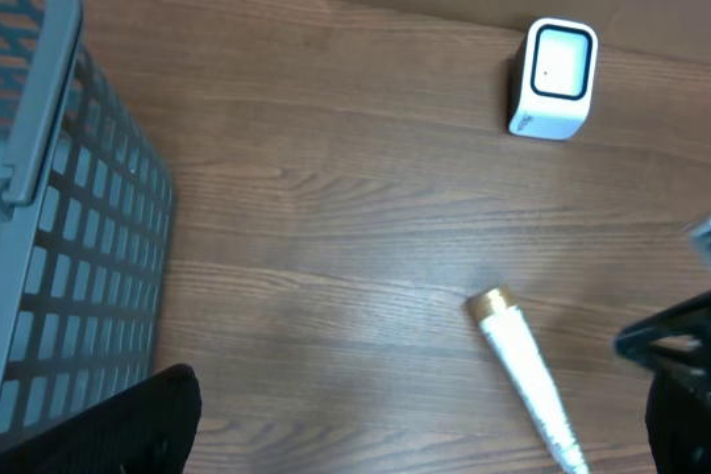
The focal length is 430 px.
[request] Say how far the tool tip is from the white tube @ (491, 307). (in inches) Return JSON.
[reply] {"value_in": 15.6}
